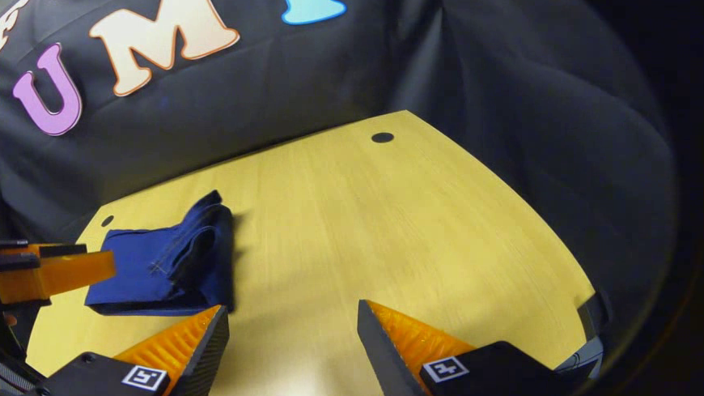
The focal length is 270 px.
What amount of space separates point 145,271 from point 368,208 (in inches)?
16.11

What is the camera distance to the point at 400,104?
2.486 feet

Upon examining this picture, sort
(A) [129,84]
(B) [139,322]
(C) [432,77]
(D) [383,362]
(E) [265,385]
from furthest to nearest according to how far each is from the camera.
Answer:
1. (C) [432,77]
2. (A) [129,84]
3. (B) [139,322]
4. (E) [265,385]
5. (D) [383,362]

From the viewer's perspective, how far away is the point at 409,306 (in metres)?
0.291

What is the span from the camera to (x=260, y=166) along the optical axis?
63.2 cm

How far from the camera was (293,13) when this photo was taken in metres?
0.480

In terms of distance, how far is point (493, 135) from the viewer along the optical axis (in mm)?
807

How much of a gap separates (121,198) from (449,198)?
949mm

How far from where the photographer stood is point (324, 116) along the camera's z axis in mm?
694

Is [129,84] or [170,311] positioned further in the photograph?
[129,84]

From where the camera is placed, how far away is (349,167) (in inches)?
22.48

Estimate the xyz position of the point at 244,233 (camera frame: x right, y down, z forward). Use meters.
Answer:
(-0.189, 0.073, 0.436)

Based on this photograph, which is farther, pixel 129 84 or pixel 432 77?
pixel 432 77

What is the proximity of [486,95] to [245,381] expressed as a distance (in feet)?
3.206

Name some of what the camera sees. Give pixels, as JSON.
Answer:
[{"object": "jeans", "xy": [168, 266]}]

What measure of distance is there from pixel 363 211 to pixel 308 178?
0.174 m

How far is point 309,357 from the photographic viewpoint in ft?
0.816

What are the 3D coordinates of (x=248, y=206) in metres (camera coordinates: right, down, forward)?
(-0.206, 0.020, 0.499)
